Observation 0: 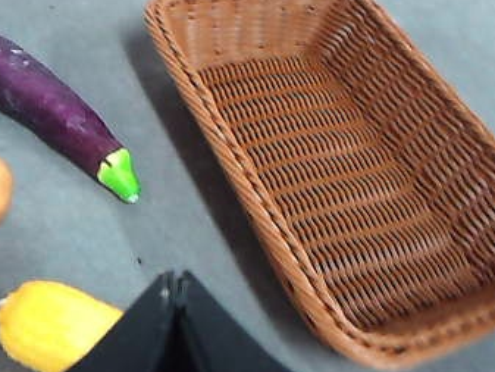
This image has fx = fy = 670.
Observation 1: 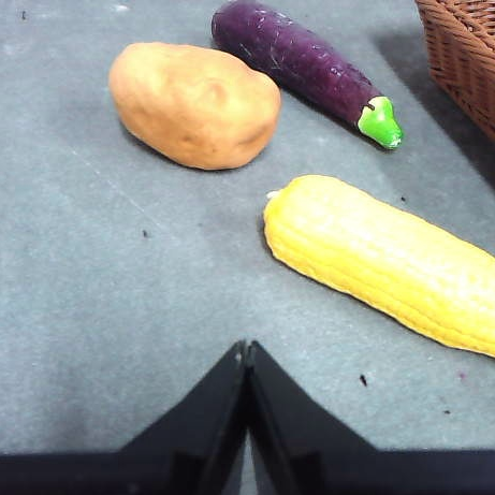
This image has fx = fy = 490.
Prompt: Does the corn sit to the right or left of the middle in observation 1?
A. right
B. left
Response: A

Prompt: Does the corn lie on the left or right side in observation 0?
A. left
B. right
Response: A

